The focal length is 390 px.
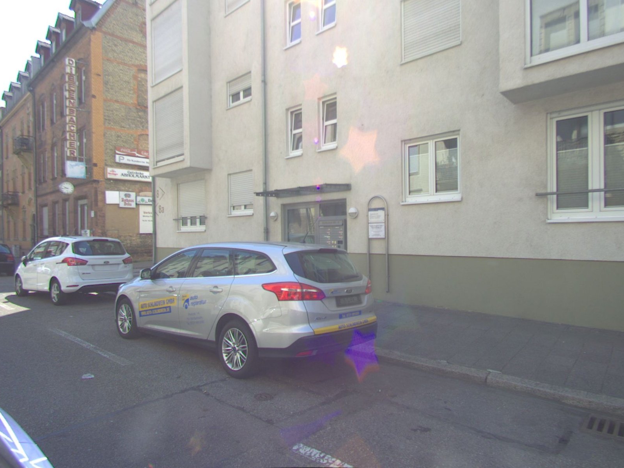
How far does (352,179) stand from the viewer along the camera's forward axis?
28.4 ft

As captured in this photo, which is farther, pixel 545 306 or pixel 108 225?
pixel 108 225

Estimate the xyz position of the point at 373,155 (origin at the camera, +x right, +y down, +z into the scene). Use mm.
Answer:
(1305, -1615, 8257)

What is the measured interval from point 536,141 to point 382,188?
294cm

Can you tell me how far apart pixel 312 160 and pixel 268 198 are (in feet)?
6.07

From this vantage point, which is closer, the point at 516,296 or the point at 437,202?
the point at 516,296

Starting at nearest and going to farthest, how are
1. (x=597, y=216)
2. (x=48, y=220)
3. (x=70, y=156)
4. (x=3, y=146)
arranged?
1. (x=597, y=216)
2. (x=70, y=156)
3. (x=48, y=220)
4. (x=3, y=146)

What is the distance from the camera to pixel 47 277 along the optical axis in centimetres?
927

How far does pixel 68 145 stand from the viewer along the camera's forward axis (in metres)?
22.8

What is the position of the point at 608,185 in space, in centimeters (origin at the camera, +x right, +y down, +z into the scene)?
(434, -70, 565)

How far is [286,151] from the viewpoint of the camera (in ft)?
33.3

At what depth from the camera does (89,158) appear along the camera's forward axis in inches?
797

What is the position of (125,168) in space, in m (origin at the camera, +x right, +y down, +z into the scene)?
(-10.01, -3.43, 21.04)

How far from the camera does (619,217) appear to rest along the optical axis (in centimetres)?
551

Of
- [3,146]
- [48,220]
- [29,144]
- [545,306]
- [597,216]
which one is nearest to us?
[597,216]

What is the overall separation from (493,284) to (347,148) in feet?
13.5

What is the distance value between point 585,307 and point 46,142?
30.5 metres

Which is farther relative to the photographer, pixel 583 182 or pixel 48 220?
pixel 48 220

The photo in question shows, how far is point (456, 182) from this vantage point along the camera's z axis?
284 inches

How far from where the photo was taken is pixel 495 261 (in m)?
6.63

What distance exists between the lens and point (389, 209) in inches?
315

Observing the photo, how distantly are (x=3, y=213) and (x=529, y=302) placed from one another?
43470mm

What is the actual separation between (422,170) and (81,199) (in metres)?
18.4
